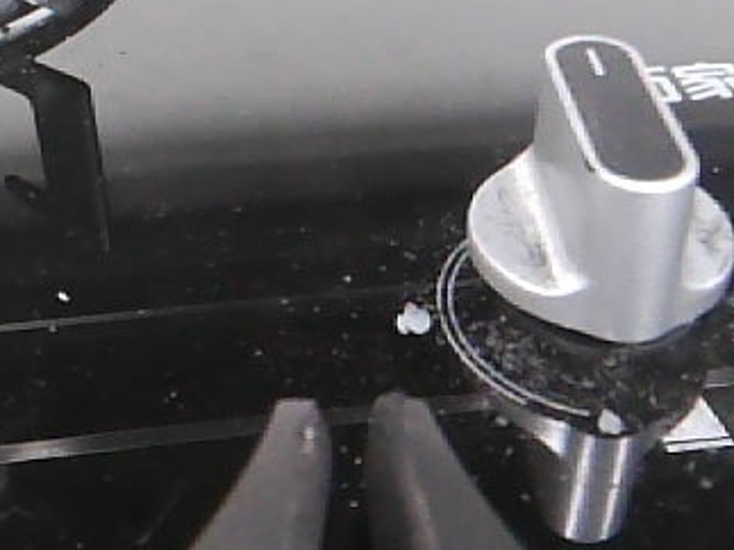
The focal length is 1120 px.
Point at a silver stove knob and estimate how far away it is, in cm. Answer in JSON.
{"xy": [594, 230], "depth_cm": 16.3}
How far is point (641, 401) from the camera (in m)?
0.18
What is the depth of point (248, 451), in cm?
17.1
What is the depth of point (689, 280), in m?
0.17
